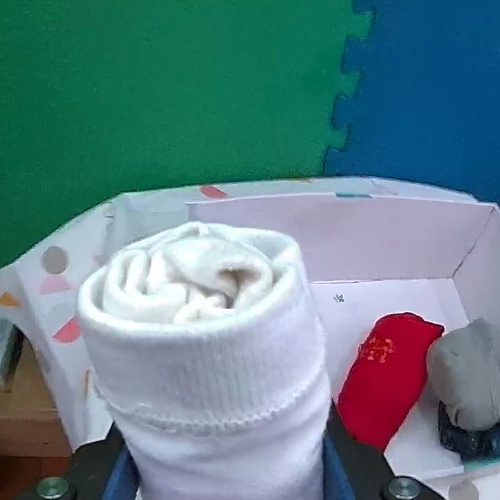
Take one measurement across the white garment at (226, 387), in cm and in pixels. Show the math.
Physical size: about 4.8 cm
Edge pixels: (109, 411), (325, 368)
Size in pixels = sqrt((325 - 109)^2 + (411 - 368)^2) = 220 px
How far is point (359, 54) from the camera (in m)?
0.383
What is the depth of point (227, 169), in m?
0.505
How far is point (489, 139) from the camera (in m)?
0.458
